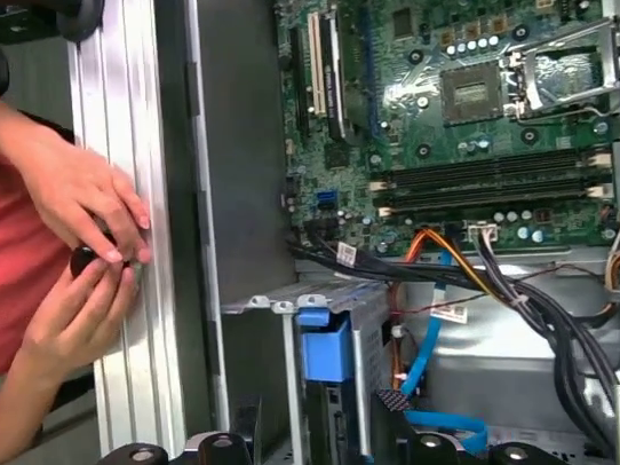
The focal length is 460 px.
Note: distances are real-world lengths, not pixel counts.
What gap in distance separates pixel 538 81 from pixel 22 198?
0.676 m

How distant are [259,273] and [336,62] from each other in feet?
0.523

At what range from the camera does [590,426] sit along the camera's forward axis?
22.9 centimetres

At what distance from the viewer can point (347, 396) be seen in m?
0.254

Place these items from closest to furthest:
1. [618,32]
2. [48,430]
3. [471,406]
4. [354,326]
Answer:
[354,326] → [618,32] → [471,406] → [48,430]

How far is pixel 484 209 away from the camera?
0.340m

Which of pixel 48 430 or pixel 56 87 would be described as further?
pixel 56 87

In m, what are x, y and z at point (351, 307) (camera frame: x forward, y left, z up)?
(0.261, -0.024, -0.043)

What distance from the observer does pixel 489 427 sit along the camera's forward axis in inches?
14.53

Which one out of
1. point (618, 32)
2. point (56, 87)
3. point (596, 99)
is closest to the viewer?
point (618, 32)

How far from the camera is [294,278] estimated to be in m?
0.414

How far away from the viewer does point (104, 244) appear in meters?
0.453

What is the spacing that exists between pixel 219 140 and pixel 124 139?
11.20 inches

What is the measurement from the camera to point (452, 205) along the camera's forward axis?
0.346m

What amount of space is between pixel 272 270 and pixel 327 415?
137 mm

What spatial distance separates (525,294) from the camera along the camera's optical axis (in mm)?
291

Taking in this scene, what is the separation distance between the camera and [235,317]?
31.8cm

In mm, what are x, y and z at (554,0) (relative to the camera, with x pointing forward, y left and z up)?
(324, -171, 162)

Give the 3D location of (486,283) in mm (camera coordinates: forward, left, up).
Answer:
(296, -113, -33)

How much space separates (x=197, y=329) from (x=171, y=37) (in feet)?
0.566

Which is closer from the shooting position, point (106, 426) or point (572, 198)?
point (572, 198)

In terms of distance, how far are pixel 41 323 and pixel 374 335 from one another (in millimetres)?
360

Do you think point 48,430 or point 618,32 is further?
point 48,430
